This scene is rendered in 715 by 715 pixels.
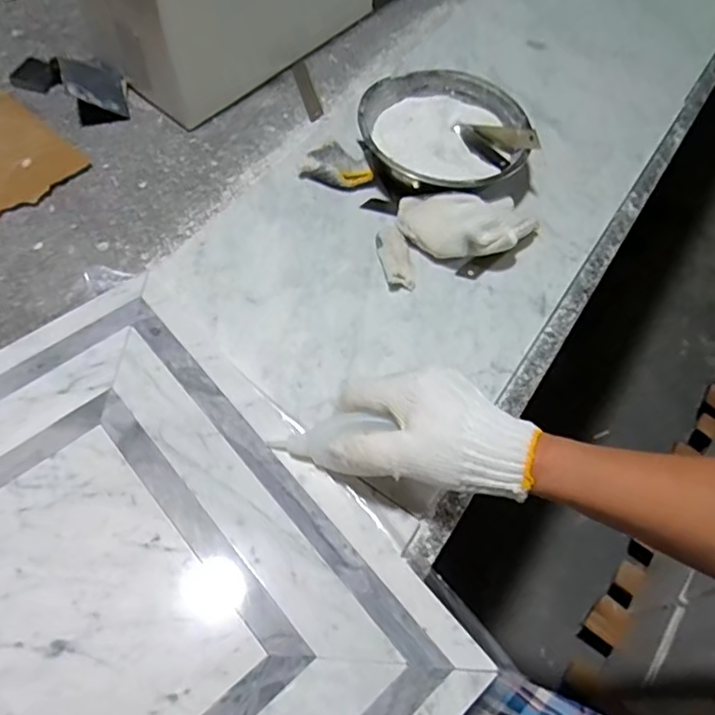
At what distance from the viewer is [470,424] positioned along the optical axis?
0.366 m

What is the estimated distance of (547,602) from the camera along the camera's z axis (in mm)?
1154

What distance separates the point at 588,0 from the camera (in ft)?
2.610

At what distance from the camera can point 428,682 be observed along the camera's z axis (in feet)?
1.166

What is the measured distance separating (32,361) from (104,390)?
0.061 m

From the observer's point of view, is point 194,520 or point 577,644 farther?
point 577,644

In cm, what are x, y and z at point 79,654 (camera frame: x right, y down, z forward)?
(-16.5, 17.6, 34.8)

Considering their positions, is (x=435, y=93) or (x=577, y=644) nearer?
(x=435, y=93)

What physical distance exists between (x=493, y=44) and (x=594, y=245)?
0.332 metres

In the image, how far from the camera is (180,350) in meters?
0.461

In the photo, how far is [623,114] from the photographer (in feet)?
2.267

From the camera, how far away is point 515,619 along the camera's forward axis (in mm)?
1148

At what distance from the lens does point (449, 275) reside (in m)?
0.532

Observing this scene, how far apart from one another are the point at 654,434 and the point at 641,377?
156 mm

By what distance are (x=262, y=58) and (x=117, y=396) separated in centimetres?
43.0

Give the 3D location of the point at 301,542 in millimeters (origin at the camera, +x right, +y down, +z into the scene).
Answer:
(-37, 123, 391)

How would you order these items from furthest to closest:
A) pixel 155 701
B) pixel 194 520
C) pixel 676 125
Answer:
pixel 676 125 → pixel 194 520 → pixel 155 701

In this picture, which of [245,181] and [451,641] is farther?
[245,181]

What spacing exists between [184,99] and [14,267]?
0.764 feet

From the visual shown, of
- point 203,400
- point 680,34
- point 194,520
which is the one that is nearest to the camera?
point 194,520

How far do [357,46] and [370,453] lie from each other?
0.580 meters

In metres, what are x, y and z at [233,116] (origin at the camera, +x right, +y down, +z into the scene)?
(-0.136, -0.263, 0.641)

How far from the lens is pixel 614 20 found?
77.8 cm
